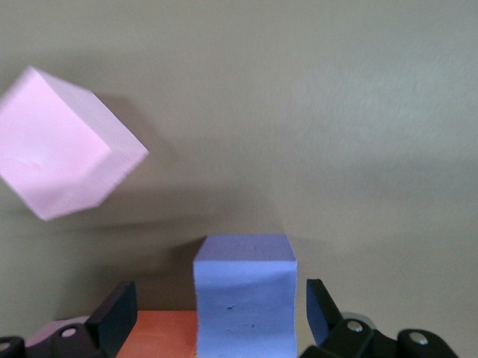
With x counting up from the image's left edge, would assigning the purple block at pixel (244,272)'s x to the pink block at pixel (67,151) by mistake give an x that is too large or too small?

too large

From the camera's view, a person staring at the purple block at pixel (244,272) hears 'look at the pink block at pixel (67,151)'. Which way do they turn, left or right?

left

